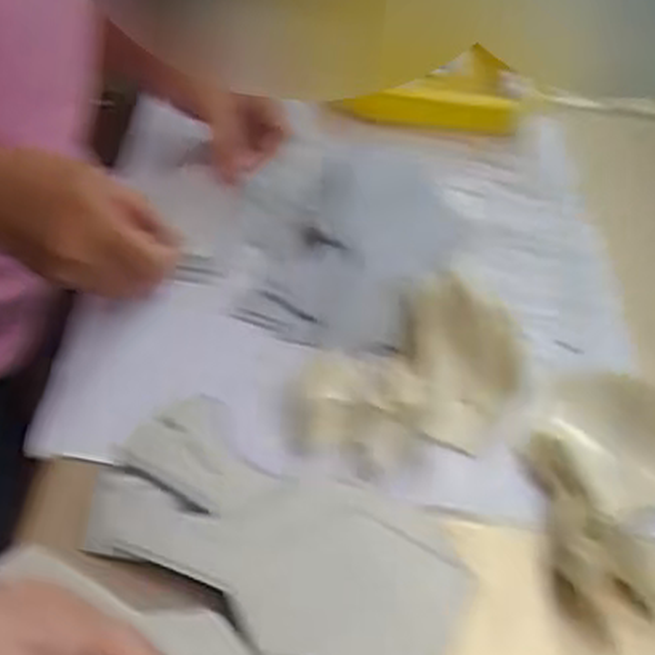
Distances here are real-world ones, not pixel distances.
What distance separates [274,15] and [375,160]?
0.426 meters

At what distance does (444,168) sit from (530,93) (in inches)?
4.98

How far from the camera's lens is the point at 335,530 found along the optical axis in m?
0.535

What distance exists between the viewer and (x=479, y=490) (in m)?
0.608

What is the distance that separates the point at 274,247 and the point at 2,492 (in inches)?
10.33

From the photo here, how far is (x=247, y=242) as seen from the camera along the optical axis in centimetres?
73.1

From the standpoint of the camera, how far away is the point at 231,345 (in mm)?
655

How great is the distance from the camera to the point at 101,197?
61.5 centimetres

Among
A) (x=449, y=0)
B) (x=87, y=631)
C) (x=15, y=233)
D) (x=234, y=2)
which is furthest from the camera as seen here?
(x=234, y=2)

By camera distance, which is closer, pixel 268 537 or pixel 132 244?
pixel 268 537

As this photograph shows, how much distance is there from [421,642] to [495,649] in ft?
0.137

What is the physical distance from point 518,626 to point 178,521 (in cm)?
18.3

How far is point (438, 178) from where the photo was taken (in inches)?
32.85

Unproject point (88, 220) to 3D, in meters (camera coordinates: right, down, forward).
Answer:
(-0.144, -0.065, 0.601)

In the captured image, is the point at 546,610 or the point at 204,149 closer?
the point at 546,610

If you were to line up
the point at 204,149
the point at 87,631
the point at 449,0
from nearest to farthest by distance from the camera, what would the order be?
the point at 87,631
the point at 204,149
the point at 449,0

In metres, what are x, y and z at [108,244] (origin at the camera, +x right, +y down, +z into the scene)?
(-0.133, -0.051, 0.607)

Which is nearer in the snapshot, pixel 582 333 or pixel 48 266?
pixel 48 266

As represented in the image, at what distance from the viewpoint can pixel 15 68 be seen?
652mm

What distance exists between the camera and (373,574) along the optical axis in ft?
1.715

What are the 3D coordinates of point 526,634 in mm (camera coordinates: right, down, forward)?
(101, 157, 531)

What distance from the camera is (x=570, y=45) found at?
105.0 cm

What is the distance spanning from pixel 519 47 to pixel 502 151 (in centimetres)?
22.5
